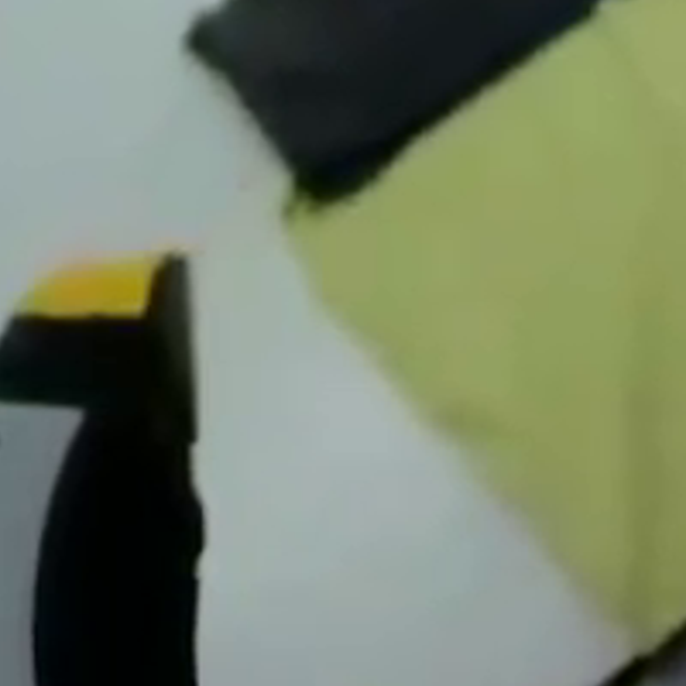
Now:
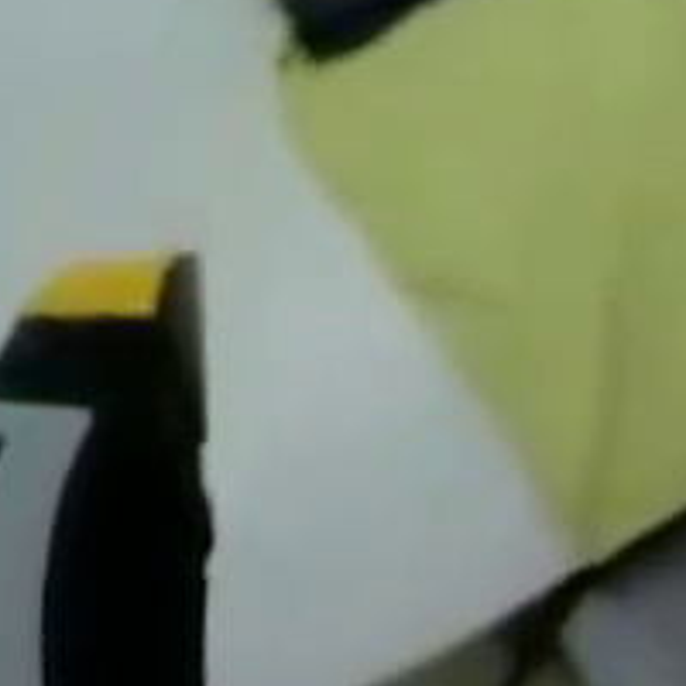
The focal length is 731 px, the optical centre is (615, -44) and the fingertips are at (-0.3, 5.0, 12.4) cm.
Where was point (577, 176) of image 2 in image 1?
[585, 293]
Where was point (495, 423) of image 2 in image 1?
[534, 535]
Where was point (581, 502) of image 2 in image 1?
[628, 598]
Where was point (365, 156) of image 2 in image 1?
[376, 293]
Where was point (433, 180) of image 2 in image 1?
[446, 312]
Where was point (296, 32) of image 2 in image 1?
[296, 179]
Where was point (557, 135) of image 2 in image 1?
[561, 255]
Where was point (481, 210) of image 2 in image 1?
[496, 337]
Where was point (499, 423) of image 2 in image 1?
[538, 535]
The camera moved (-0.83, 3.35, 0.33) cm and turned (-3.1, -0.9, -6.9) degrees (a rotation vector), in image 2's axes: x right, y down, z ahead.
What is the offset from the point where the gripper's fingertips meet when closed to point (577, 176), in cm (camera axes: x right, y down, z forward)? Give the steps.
Match in image 1: (585, 293)
Lens distortion: too large to triangulate
Estimated depth ≈ 27.2 cm
Right of the camera ≈ -1.5 cm
Down from the camera ≈ 8.5 cm
Offset = (right, down, depth) - fingertips = (-1.5, 8.5, 27.2) - (-0.3, 5.0, 12.4) = (-1.2, 3.5, 14.8) cm
Between the fingers? no
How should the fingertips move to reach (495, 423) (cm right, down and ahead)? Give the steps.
Match in image 1: (534, 535)
Lens distortion: too large to triangulate
Estimated depth ≈ 20.0 cm
Right of the camera ≈ -3.9 cm
Down from the camera ≈ 15.2 cm
Offset = (right, down, depth) - fingertips = (-3.9, 15.2, 20.0) - (-0.3, 5.0, 12.4) = (-3.6, 10.2, 7.6) cm
Between the fingers? no
